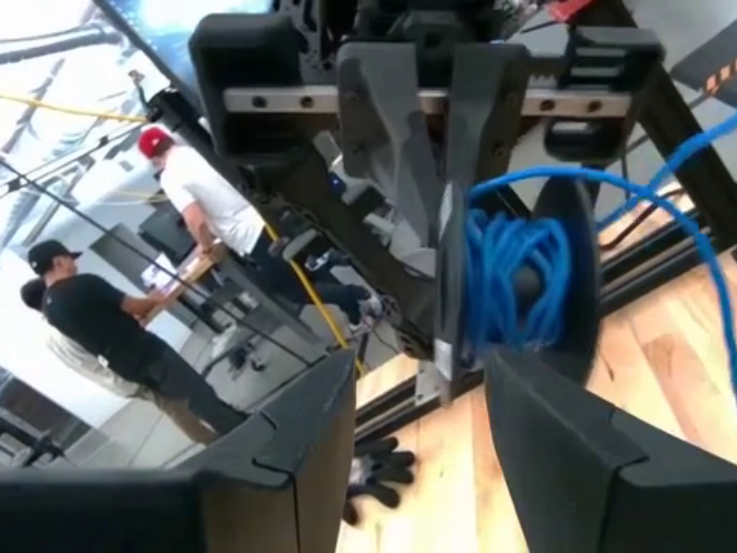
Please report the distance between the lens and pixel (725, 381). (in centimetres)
roughly 43.1 centimetres
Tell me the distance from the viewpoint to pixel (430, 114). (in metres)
roughly 0.194 metres
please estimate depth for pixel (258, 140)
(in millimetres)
roughly 222 millimetres
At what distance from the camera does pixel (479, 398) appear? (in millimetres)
roughly 664 millimetres
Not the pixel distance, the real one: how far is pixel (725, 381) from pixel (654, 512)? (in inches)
roughly 19.0 inches
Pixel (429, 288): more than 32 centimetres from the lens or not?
yes
